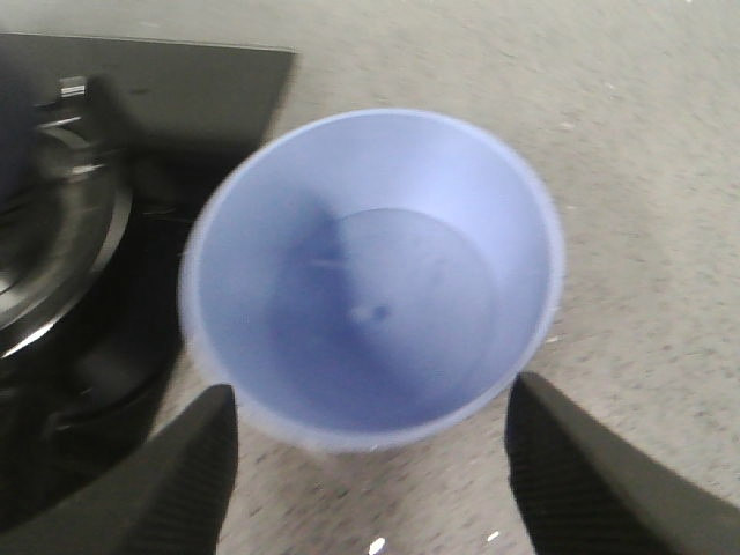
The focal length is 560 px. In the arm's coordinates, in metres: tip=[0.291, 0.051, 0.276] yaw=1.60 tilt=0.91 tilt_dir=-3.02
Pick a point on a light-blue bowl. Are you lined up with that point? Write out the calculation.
Light-blue bowl: at (371, 280)
Spot straight below the gripper: (424, 516)
Gap right in the image ≈ -0.017 m
Gap up in the image ≈ 0.108 m
Image right, in the arm's axes = (cos(yaw), sin(yaw)) = (cos(1.60), sin(1.60)) = (-0.029, 1.000)
Image up, in the arm's axes = (-sin(yaw), cos(yaw)) = (-1.000, -0.029)
Move = gap right × image right + gap up × image up = -0.017 × (-0.029, 1.000) + 0.108 × (-1.000, -0.029) = (-0.108, -0.020) m
Goal = tip + move = (0.291, 0.051) + (-0.108, -0.020) = (0.183, 0.031) m
Length of the move = √((-0.108)² + (-0.020)²) = 0.110 m
Lined up (within 0.02 m)? 0.110 ≥ 0.02, so no
